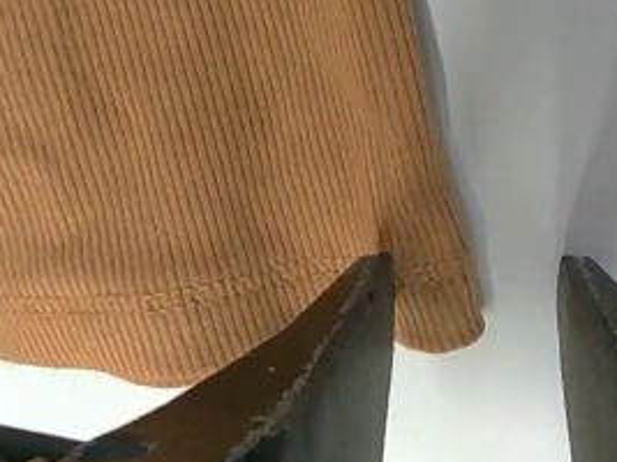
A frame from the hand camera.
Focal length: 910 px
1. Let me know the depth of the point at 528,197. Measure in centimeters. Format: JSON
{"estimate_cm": 15.4}
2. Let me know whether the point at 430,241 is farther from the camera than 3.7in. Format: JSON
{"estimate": true}
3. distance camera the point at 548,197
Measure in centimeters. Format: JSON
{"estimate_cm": 15.3}
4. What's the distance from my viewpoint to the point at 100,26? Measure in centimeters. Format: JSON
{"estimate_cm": 15.6}
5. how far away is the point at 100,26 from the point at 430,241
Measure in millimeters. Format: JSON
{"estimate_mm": 66}
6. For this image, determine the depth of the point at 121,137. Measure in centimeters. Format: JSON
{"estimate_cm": 16.3}
